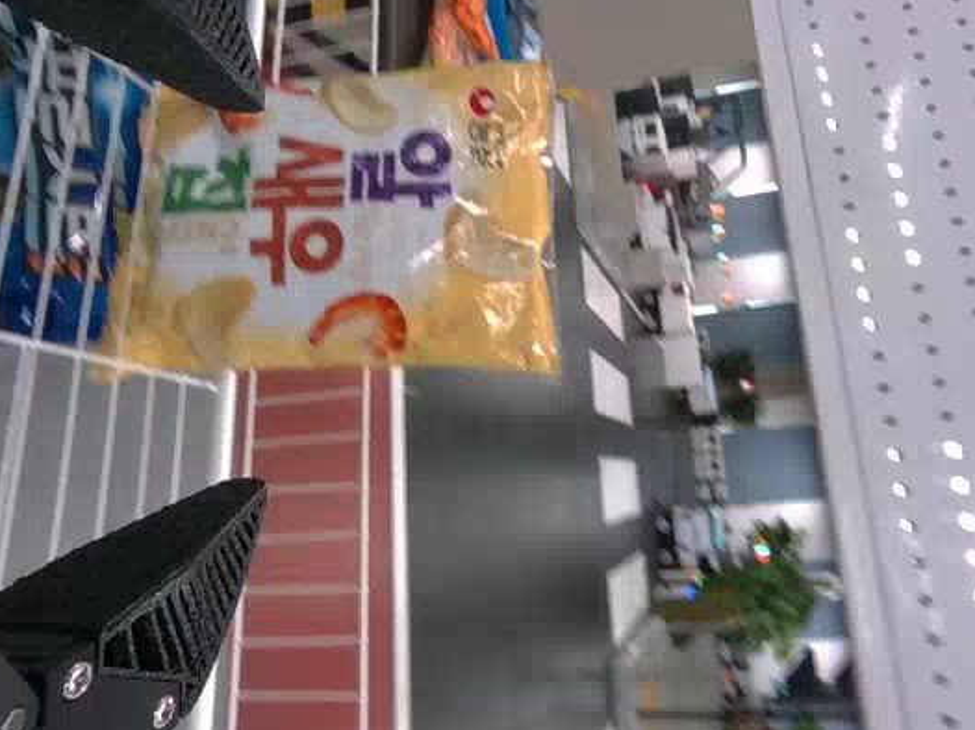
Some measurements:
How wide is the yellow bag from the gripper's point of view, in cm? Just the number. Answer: 15.6
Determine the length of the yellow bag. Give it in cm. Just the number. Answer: 22.0
